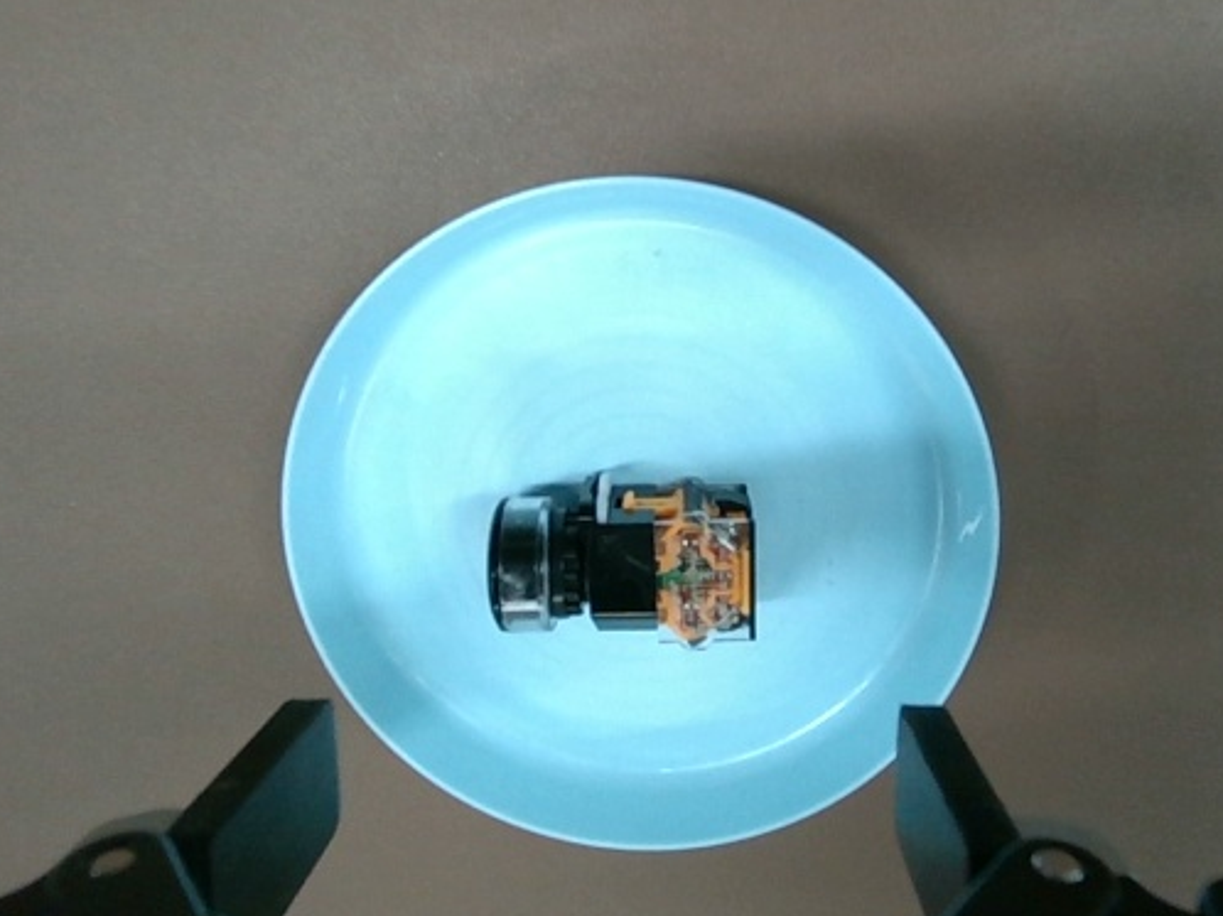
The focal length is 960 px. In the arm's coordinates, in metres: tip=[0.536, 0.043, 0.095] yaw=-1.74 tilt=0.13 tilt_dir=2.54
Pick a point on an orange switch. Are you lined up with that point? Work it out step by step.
Orange switch: pixel (632, 563)
Going straight down, the gripper lands at: (649, 588)
Error right in the picture ~ -0.004 m
Error up in the picture ~ 0.006 m
Picture right, in the arm's axes = (cos(yaw), sin(yaw)) = (cos(-1.74), sin(-1.74)) = (-0.168, -0.986)
Picture up, in the arm's axes = (-sin(yaw), cos(yaw)) = (0.986, -0.168)
Move = error right * picture right + error up * picture up = -0.004 * (-0.168, -0.986) + 0.006 * (0.986, -0.168) = (0.007, 0.003) m
Target = tip + move = (0.536, 0.043) + (0.007, 0.003) = (0.543, 0.046) m
Distance to move = sqrt(0.007**2 + 0.003**2) = 0.008 m
Lined up (within 0.02 m)? 0.008 < 0.02, so yes
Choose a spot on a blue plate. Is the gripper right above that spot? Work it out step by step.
Blue plate: pixel (399, 386)
Going straight down, the gripper lands at: (649, 588)
Error right in the picture ~ -0.069 m
Error up in the picture ~ 0.046 m
Picture right, in the arm's axes = (cos(yaw), sin(yaw)) = (cos(-1.74), sin(-1.74)) = (-0.168, -0.986)
Picture up, in the arm's axes = (-sin(yaw), cos(yaw)) = (0.986, -0.168)
Move = error right * picture right + error up * picture up = -0.069 * (-0.168, -0.986) + 0.046 * (0.986, -0.168) = (0.057, 0.060) m
Target = tip + move = (0.536, 0.043) + (0.057, 0.060) = (0.593, 0.103) m
Distance to move = sqrt(0.057**2 + 0.060**2) = 0.083 m
Lined up (within 0.02 m)? 0.083 >= 0.02, so no
